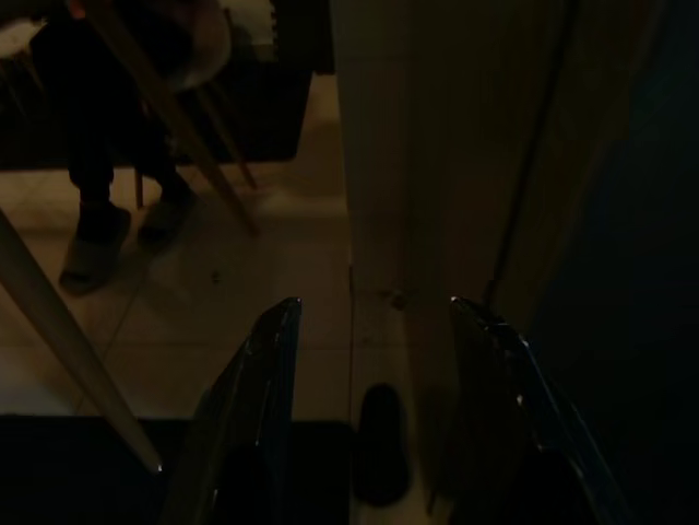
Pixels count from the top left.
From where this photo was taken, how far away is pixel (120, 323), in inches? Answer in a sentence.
Pixel (120, 323) lies at roughly 35.0 inches from the camera.
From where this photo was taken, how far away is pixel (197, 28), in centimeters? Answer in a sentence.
Along the camera's viewing axis, pixel (197, 28) is 100.8 centimeters out.
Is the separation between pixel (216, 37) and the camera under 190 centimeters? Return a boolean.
true
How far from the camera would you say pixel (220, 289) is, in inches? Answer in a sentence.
The z-distance from the camera to pixel (220, 289) is 37.0 inches.
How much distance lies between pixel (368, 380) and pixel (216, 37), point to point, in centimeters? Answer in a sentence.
The straight-line distance between pixel (368, 380) and pixel (216, 37) is 81.9 centimeters.
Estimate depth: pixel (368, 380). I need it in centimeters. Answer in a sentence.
The z-distance from the camera to pixel (368, 380) is 78.9 centimeters.
